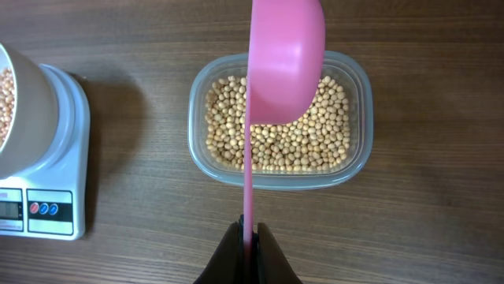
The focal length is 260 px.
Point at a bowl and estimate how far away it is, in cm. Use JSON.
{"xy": [34, 123], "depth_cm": 25.3}
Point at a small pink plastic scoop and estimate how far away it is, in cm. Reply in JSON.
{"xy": [287, 27], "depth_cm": 10.8}
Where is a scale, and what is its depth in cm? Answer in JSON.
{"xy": [42, 192], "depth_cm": 31.3}
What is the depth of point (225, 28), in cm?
31.7
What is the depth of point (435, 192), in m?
0.26
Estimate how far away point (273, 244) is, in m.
0.07
